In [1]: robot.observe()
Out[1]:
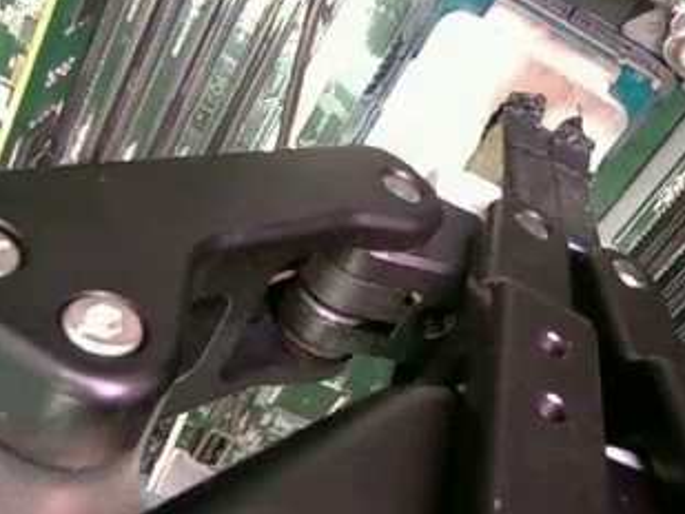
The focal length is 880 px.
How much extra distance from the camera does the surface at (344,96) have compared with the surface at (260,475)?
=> 4.2 inches.
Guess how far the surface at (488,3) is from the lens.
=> About 6.3 inches from the camera.
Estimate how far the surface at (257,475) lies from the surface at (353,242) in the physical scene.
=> Approximately 1.5 inches.
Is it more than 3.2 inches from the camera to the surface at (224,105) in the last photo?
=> Yes.
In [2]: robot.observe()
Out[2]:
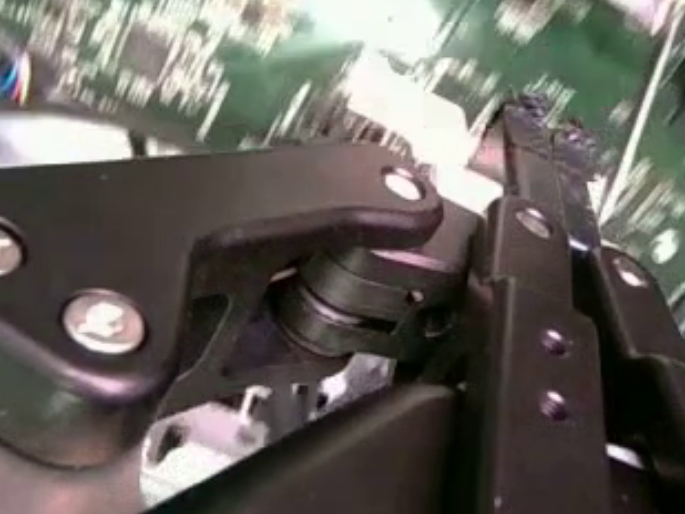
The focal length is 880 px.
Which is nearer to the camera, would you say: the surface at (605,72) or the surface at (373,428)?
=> The surface at (373,428) is closer.
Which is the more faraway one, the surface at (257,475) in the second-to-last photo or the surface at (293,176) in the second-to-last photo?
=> The surface at (293,176) in the second-to-last photo is further away.
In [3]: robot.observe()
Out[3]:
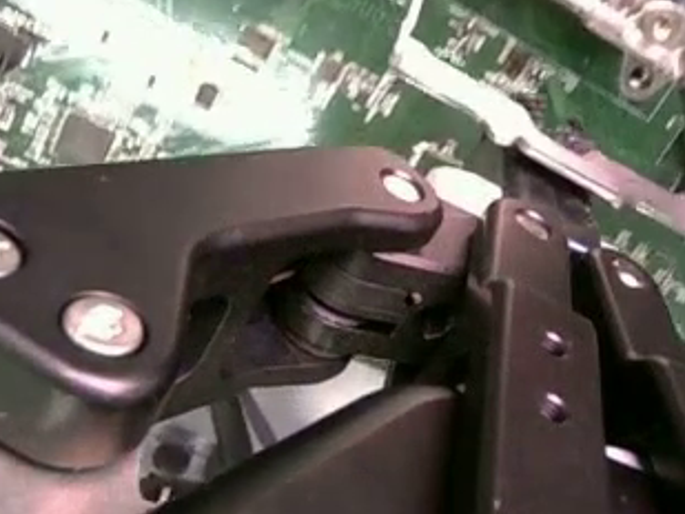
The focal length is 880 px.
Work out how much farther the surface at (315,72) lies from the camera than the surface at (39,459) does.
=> Estimated 4.7 inches.
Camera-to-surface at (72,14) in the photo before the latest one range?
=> Maybe 8.8 inches.
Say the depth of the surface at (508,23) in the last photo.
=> It's roughly 7.3 inches from the lens.
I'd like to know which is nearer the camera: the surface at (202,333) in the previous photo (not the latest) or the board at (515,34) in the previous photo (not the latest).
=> The surface at (202,333) in the previous photo (not the latest), I think.
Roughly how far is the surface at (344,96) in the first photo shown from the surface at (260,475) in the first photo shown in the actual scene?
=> Around 4.6 inches.
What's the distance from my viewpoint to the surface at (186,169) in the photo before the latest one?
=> It's 3.9 inches away.
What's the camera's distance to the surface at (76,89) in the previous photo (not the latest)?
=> Roughly 9.3 inches.
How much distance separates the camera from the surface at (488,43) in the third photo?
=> 7.4 inches, roughly.
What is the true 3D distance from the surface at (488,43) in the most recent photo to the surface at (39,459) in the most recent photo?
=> Just about 5.6 inches.
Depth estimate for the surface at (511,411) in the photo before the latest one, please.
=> 3.1 inches or so.
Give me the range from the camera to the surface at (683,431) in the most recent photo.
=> It's 3.5 inches away.
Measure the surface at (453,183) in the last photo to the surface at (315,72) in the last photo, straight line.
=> Roughly 2.6 inches.
